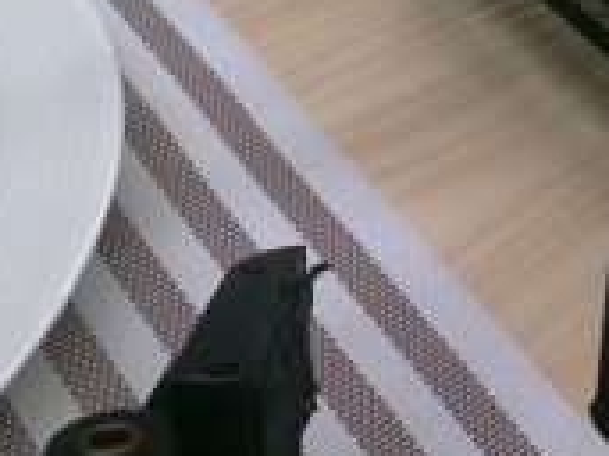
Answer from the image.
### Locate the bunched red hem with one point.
not found

